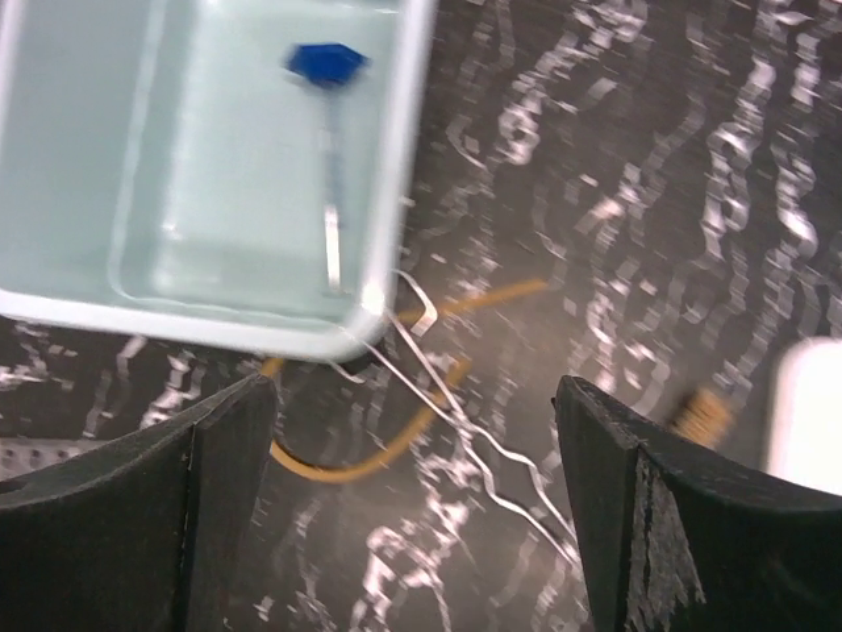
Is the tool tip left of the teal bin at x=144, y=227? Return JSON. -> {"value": false}
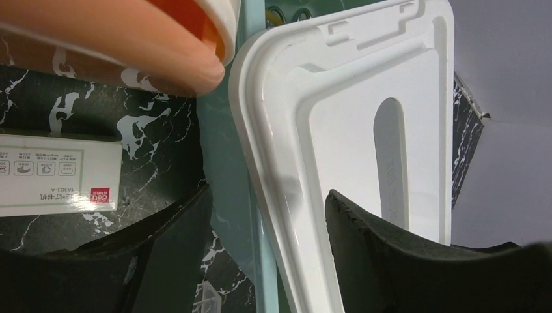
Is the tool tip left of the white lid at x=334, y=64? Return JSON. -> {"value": true}
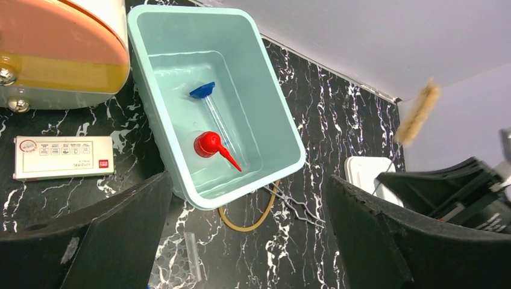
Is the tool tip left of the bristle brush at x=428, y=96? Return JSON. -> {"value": true}
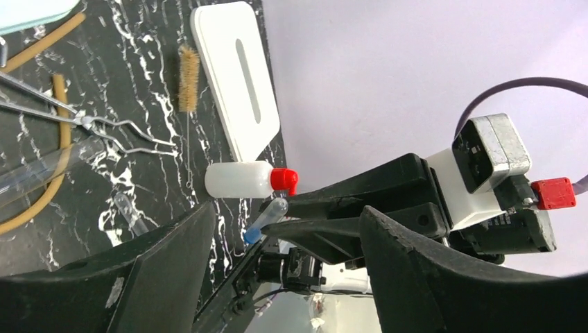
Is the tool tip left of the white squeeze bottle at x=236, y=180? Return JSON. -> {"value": false}
